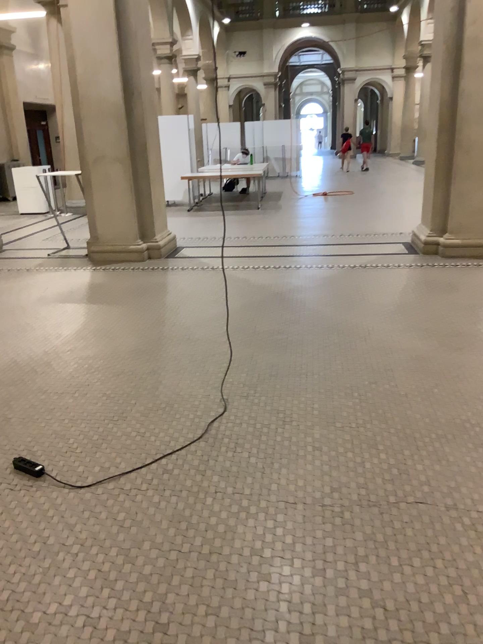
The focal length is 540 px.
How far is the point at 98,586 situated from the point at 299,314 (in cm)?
301

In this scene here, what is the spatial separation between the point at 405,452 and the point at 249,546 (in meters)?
0.96

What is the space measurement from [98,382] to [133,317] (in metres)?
1.27

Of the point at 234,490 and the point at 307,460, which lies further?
the point at 307,460

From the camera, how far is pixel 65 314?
483cm

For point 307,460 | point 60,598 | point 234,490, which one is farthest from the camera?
point 307,460

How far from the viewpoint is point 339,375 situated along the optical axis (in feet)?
11.3

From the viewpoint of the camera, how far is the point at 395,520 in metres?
2.16

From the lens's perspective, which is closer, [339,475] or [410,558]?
[410,558]

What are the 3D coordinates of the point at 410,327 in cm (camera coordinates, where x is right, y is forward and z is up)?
(131, 417, -9)

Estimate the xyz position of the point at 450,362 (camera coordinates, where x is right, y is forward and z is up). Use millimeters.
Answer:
(1378, 3535, -311)

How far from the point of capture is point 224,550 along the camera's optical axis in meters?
2.04

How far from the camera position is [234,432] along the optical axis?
2.83 metres

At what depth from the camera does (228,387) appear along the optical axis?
3.33 metres

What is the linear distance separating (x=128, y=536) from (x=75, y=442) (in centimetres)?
80

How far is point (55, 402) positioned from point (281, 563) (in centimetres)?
183

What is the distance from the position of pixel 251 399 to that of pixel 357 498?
1.01 m

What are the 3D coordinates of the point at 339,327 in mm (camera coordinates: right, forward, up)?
(782, 4246, -96)

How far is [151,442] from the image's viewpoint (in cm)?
278

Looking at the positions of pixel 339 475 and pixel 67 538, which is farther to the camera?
pixel 339 475

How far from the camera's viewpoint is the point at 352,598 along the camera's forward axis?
181 centimetres

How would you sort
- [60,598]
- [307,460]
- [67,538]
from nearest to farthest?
[60,598] < [67,538] < [307,460]

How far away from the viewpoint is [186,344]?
4.01 metres
